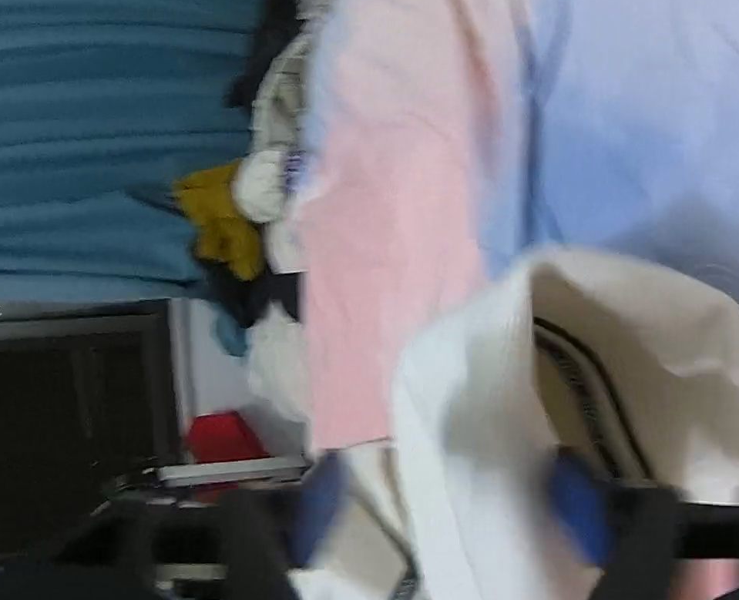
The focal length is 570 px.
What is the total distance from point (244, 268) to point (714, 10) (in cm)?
115.0

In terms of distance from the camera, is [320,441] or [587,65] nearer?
[587,65]

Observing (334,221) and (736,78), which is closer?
(736,78)

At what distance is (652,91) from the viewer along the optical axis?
0.637ft

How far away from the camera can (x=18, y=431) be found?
5.612ft

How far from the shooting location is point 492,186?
0.295 m

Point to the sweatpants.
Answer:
(629, 326)

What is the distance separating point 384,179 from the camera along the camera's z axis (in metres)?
0.413

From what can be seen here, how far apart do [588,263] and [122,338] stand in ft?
6.112

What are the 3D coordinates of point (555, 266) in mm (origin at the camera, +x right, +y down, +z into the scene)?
(45, -9, 135)

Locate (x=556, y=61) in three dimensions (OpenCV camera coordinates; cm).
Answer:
(8.5, -11.4, 24.4)

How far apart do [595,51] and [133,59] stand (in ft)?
5.149

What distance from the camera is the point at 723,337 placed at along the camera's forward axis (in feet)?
0.441

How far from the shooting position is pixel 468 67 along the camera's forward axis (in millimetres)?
308

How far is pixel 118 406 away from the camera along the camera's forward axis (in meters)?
1.809

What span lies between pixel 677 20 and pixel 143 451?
78.98 inches

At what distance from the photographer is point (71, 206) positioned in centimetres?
140.7

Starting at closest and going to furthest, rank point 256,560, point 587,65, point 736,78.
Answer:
1. point 256,560
2. point 736,78
3. point 587,65
